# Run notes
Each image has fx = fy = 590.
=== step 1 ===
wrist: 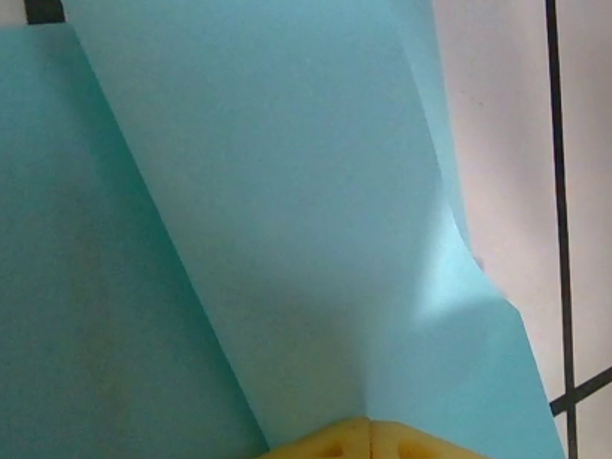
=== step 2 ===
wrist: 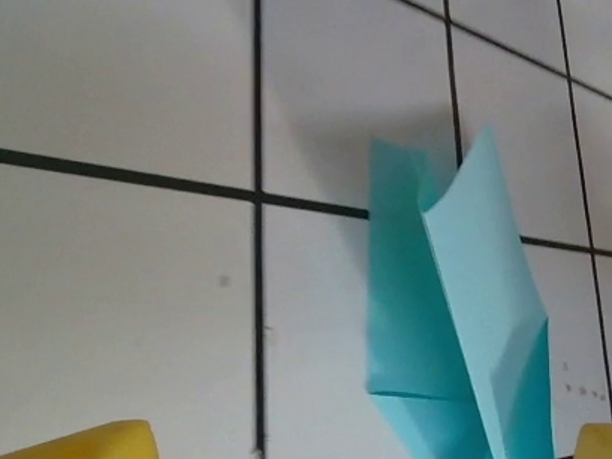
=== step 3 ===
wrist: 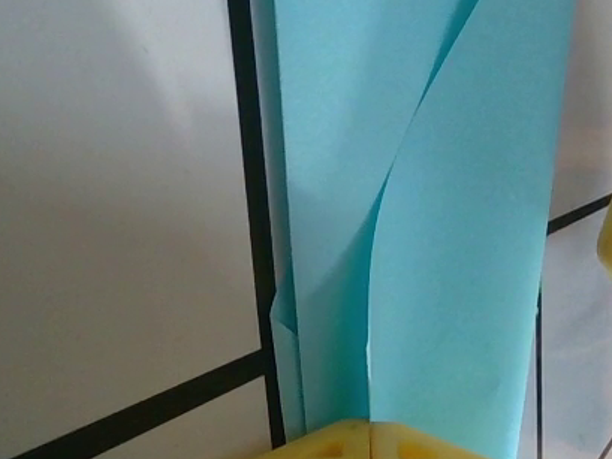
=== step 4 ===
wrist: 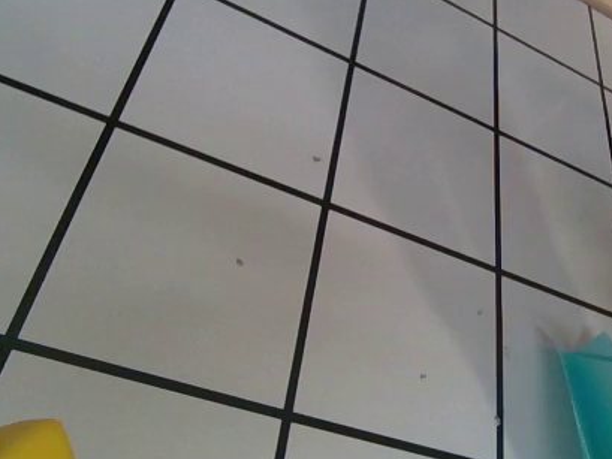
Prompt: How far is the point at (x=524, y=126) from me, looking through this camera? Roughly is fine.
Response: Roughly 37 cm.

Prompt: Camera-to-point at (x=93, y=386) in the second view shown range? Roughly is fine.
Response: Somewhere near 15 cm.

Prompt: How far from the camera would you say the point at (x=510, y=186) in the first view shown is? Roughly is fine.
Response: 12 cm.

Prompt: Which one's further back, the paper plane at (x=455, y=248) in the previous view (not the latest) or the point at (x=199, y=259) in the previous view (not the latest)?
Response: The paper plane at (x=455, y=248) in the previous view (not the latest) is further.

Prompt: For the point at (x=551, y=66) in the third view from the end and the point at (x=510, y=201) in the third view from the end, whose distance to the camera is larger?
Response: The point at (x=551, y=66) in the third view from the end, I'd say.

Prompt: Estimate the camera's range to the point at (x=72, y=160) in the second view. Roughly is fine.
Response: The depth is 16 cm.

